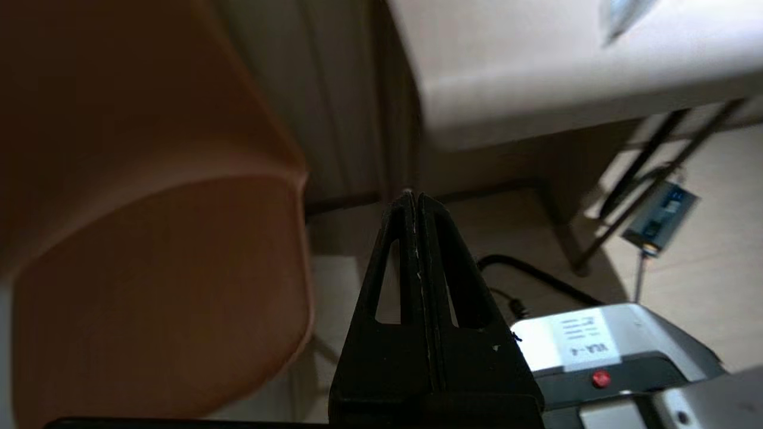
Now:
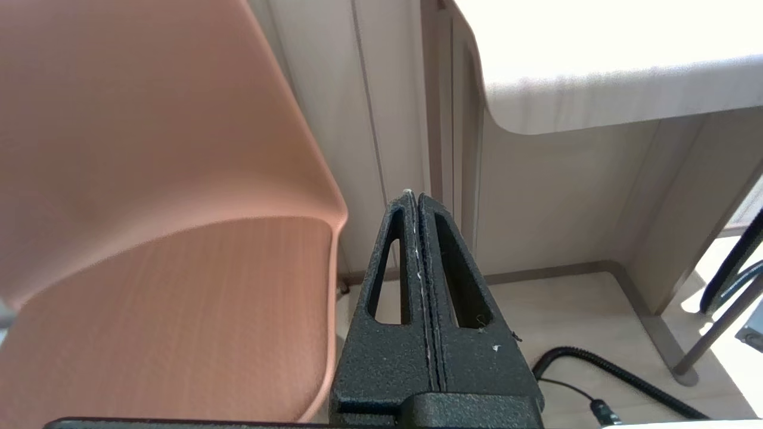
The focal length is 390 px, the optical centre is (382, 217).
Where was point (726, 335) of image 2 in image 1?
[614, 235]
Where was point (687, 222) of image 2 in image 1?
[593, 150]
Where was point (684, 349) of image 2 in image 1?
[582, 249]
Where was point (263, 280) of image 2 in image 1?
[240, 242]
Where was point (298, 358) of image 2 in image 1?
[283, 307]
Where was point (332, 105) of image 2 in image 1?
[278, 59]
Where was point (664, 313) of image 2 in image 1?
[571, 221]
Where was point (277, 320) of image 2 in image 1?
[260, 278]
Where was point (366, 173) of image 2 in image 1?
[315, 119]
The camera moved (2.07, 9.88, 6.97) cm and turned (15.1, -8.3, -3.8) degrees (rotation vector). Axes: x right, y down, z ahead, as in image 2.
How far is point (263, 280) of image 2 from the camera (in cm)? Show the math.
Match in image 1: (240, 242)
Lens distortion: small
Without the rotation = (240, 242) rotated by (-15.1, 8.3, 3.8) degrees = (291, 338)
Shift in y = 338 - 280 = 58 px
Pixels from centre = 338 - 217 = 121 px
Depth = (focal length · move down - pixels from centre · move ahead) / shift = (390 · 9.88 - 121 · 6.97) / 58 = (3853.2 - 843.37) / 58 = 3009.83 / 58 = 51.9 cm
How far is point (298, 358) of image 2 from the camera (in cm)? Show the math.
Match in image 1: (283, 307)
Lens distortion: small
Without the rotation = (283, 307) rotated by (-15.1, 8.3, 3.8) degrees = (325, 415)
Shift in y = 415 - 358 = 57 px
Pixels from centre = 415 - 217 = 198 px
Depth = (focal length · move down - pixels from centre · move ahead) / shift = (390 · 9.88 - 198 · 6.97) / 57 = (3853.2 - 1380.06) / 57 = 2473.14 / 57 = 43.4 cm
